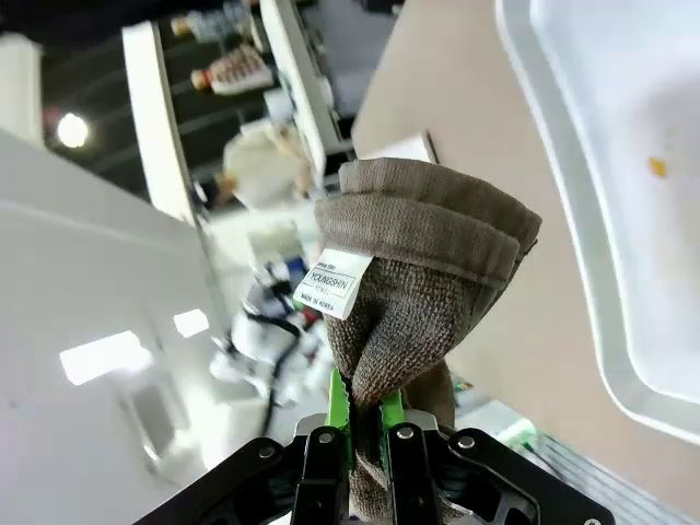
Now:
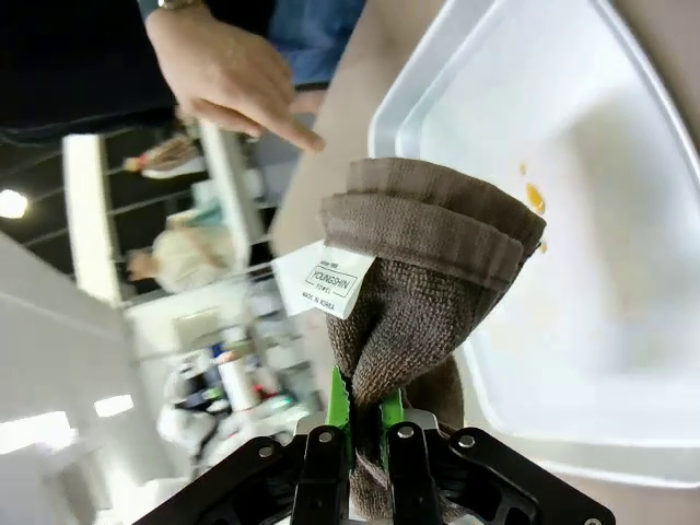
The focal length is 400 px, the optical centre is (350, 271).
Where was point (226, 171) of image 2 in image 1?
[297, 75]
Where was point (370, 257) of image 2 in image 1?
moved
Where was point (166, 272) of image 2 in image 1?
[240, 187]
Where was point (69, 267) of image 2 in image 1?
[141, 186]
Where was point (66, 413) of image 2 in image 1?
[136, 334]
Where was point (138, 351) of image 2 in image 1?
[216, 266]
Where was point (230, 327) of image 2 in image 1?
[308, 242]
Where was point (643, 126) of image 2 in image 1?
out of view
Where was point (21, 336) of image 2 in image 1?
[92, 263]
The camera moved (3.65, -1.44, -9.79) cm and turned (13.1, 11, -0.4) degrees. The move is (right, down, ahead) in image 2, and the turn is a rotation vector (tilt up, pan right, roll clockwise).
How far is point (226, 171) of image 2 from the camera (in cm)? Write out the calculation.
Match in image 1: (297, 75)
Lens distortion: too large to triangulate
Depth ≈ 189.8 cm
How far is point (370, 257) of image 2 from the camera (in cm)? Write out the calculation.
Match in image 1: it moved, so can't triangulate
Depth ≈ 11.5 cm
